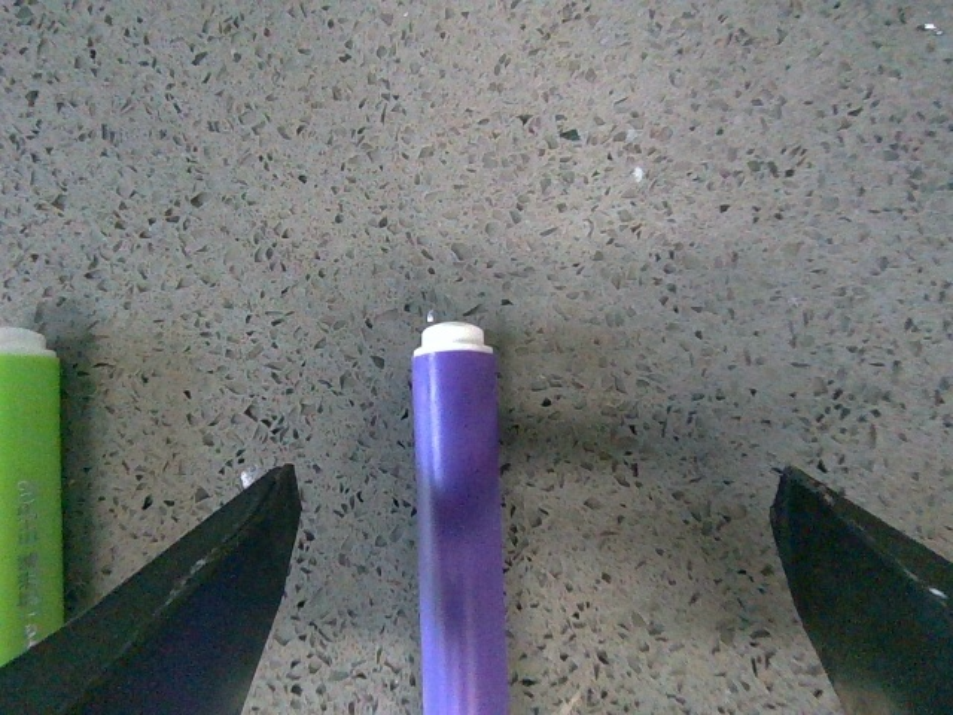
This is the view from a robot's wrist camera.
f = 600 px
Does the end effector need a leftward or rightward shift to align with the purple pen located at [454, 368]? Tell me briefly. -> Pretty sure it's left.
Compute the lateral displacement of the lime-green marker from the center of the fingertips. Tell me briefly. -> 3.6 inches to the left, more or less.
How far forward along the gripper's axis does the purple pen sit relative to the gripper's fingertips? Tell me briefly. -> 0.6 inches.
